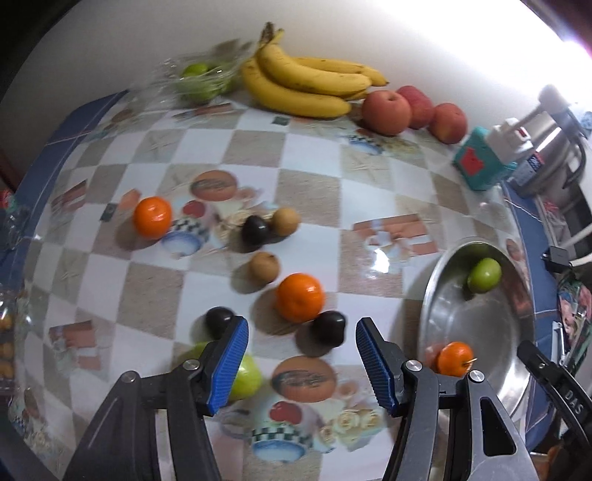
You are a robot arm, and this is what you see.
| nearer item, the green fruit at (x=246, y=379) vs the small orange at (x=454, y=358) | green fruit |
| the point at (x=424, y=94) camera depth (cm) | 27.0 |
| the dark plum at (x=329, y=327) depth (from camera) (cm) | 16.3 |
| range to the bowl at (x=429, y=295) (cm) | 16.8 |
